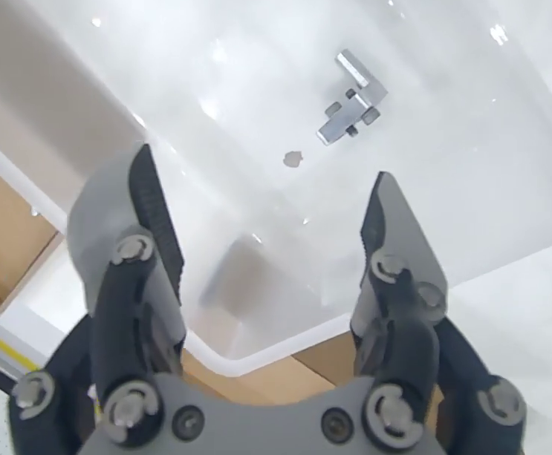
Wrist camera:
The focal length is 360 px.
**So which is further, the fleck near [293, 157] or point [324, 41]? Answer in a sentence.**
In this photo, of the fleck near [293, 157] and point [324, 41], the more distant one is the fleck near [293, 157].

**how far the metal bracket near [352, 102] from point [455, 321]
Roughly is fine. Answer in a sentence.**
The 3D distance between the metal bracket near [352, 102] and point [455, 321] comes to 0.18 metres.

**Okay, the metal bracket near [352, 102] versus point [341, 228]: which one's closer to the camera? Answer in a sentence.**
When the metal bracket near [352, 102] and point [341, 228] are compared by distance to the camera, the closer is the metal bracket near [352, 102].

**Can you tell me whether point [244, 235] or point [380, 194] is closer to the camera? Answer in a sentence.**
Weighing point [244, 235] against point [380, 194] for camera distance, the nearer is point [380, 194].

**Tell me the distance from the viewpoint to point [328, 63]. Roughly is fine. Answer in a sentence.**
Point [328, 63] is at a depth of 0.19 metres.

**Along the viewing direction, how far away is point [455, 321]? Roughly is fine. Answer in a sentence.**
The range from the camera to point [455, 321] is 0.28 metres.

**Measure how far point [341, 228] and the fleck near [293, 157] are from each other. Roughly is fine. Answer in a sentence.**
In the real scene, point [341, 228] and the fleck near [293, 157] are separated by 0.06 metres, point to point.

